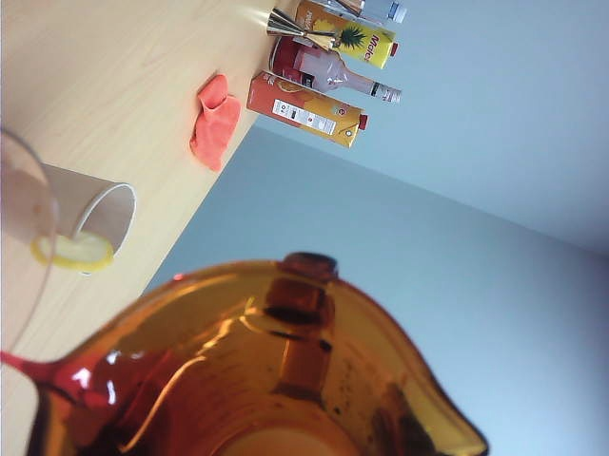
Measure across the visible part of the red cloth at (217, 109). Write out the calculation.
Physical span ~ 16.2 cm
Edges: (208, 167), (223, 75)
Span in the image = sqrt((223 - 208)**2 + (167 - 75)**2) = 93 px
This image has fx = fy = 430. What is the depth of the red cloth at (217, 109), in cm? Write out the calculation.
Distance = focal length * physical span / span in the image = 430 * 16.2 / 93 = 74.9 cm
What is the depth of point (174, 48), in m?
0.52
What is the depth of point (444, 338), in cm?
196.3
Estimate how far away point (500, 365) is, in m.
1.94
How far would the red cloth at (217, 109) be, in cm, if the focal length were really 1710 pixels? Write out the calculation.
Distance = focal length * physical span / span in the image = 1710 * 16.2 / 93 = 297.9 cm
